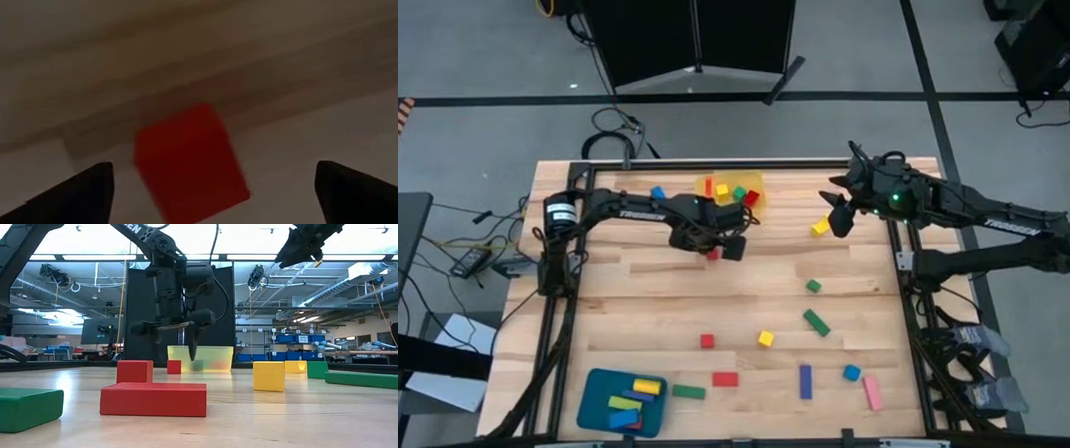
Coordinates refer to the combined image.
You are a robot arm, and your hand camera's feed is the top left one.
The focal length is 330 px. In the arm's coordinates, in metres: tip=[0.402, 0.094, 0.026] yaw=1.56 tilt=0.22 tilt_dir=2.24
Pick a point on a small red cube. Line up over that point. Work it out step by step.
Small red cube: pixel (190, 164)
Where the gripper would land: (217, 174)
Offset right in the image ≈ -0.010 m
Offset up in the image ≈ 0.007 m
Image right, in the arm's axes = (cos(yaw), sin(yaw)) = (cos(1.56), sin(1.56)) = (0.011, 1.000)
Image up, in the arm's axes = (-sin(yaw), cos(yaw)) = (-1.000, 0.011)
Move = offset right × image right + offset up × image up = -0.010 × (0.011, 1.000) + 0.007 × (-1.000, 0.011) = (-0.007, -0.010) m
New position = tip + move = (0.402, 0.094) + (-0.007, -0.010) = (0.395, 0.084) m
Distance to move = √((-0.007)² + (-0.010)²) = 0.012 m
Lined up before moving (within 0.02 m)? 0.012 < 0.02, so yes
